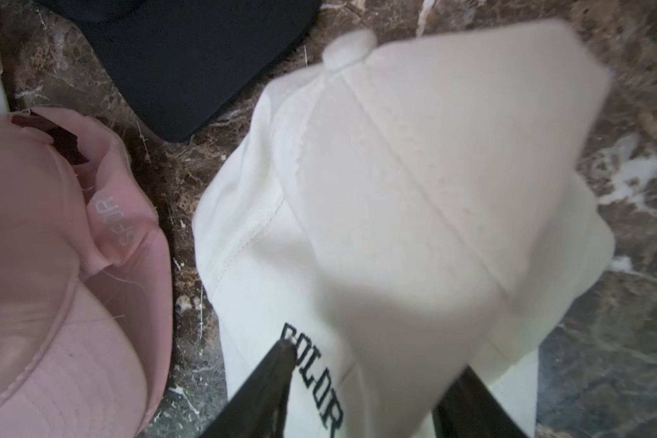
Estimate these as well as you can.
[request] Compute the distance along the gripper's forward axis from the finger tips to the brim at [212, 26].
[reply] 11.1 centimetres.
[request] The brim at [212, 26] right of the gripper?
[reply] No.
